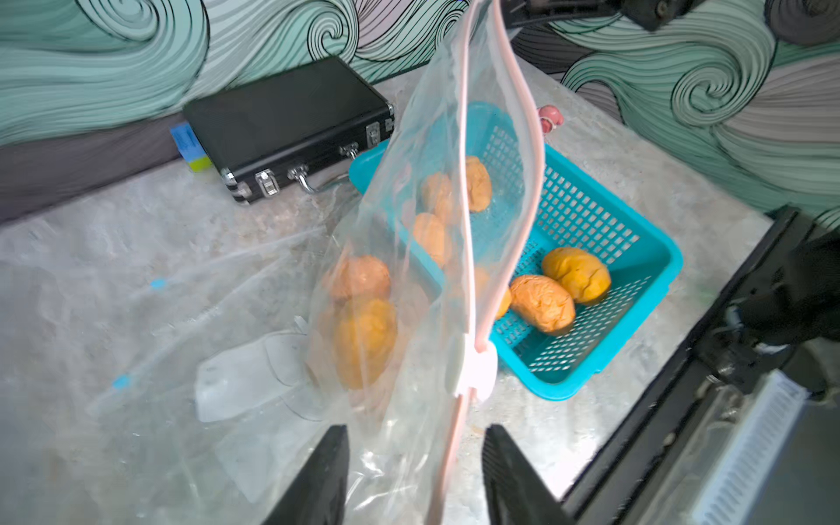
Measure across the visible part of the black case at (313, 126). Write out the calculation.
Real span ≈ 29.3 cm
Edge pixels: (210, 160), (388, 103)
Span in the image = sqrt((388 - 210)^2 + (160 - 103)^2) = 187 px
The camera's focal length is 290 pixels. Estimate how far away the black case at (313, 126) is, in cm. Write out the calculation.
Depth = focal length * real span / span in the image = 290 * 29.3 / 187 = 45.4 cm
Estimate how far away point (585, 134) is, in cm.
60.7
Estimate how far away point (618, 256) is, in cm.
39.1
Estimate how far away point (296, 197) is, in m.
0.486
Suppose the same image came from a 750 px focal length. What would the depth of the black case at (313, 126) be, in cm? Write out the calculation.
Depth = focal length * real span / span in the image = 750 * 29.3 / 187 = 117.5 cm
